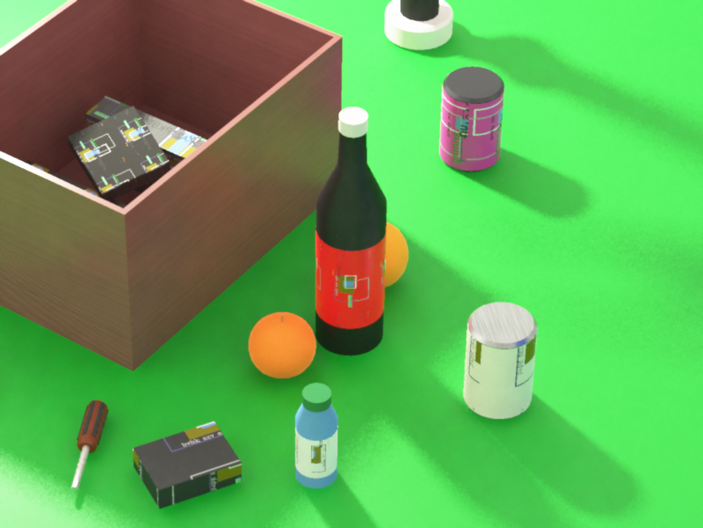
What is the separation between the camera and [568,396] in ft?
8.80

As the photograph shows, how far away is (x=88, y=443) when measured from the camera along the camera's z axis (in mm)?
2588

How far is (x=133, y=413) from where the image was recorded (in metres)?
2.65

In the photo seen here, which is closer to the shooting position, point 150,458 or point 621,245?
point 150,458

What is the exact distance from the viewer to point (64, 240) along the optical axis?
2.65 meters

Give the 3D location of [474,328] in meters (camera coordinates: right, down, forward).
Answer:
(0.130, 0.068, 2.599)

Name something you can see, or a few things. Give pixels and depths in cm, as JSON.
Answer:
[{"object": "bottle", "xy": [316, 437], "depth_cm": 252.2}]

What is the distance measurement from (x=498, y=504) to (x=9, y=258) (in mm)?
613

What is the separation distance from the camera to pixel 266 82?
292.2 cm

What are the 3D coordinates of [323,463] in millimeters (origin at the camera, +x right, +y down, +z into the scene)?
(-29, 206, 2547)

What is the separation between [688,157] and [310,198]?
477mm

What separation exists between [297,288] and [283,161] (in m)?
0.14

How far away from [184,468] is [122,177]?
409 mm

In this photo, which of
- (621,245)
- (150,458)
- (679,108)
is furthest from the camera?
(679,108)

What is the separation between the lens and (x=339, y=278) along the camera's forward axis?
8.721 ft

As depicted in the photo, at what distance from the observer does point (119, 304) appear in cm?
265.1

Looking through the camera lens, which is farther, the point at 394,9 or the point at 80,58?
the point at 394,9

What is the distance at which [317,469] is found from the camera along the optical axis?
2.55 meters
